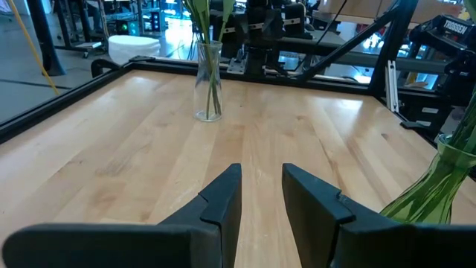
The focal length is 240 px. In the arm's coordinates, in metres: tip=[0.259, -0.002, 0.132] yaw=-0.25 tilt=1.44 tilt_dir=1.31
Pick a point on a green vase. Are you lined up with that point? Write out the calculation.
Green vase: pixel (433, 212)
Spot straight below the gripper: below the picture
Gap right in the picture ≈ 0.177 m
Gap up in the picture ≈ 0.076 m
Picture right, in the arm's axes = (cos(yaw), sin(yaw)) = (cos(-0.25), sin(-0.25)) = (0.969, -0.247)
Picture up, in the arm's axes = (-sin(yaw), cos(yaw)) = (0.247, 0.969)
Move = gap right × picture right + gap up × picture up = 0.177 × (0.969, -0.247) + 0.076 × (0.247, 0.969) = (0.190, 0.030) m
New position = tip + move = (0.259, -0.002) + (0.190, 0.030) = (0.449, 0.028) m
Length of the move = √(0.190² + 0.030²) = 0.192 m
Lined up (within 0.02 m)? 0.192 ≥ 0.02, so no
